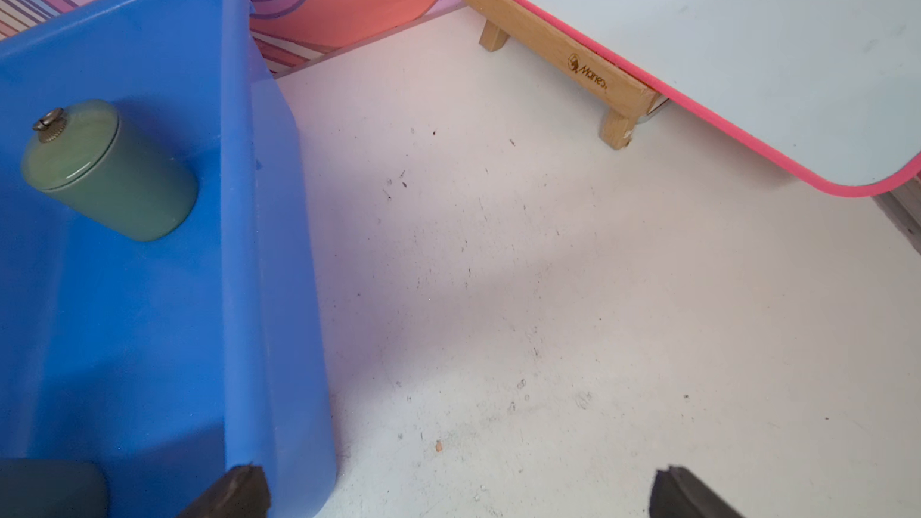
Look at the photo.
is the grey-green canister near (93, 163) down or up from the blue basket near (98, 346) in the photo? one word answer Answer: up
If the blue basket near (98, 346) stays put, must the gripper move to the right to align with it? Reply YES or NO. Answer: NO
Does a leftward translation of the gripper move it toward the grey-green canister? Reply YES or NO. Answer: YES
